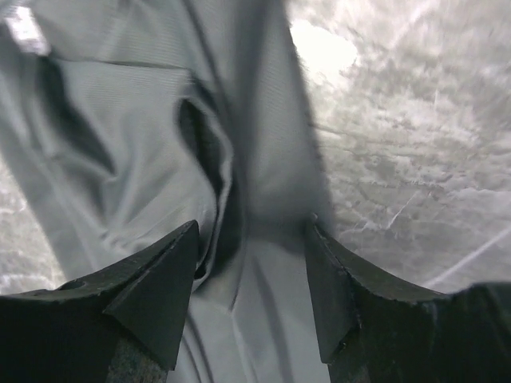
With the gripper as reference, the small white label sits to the left.
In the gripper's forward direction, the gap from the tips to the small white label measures 117 mm.
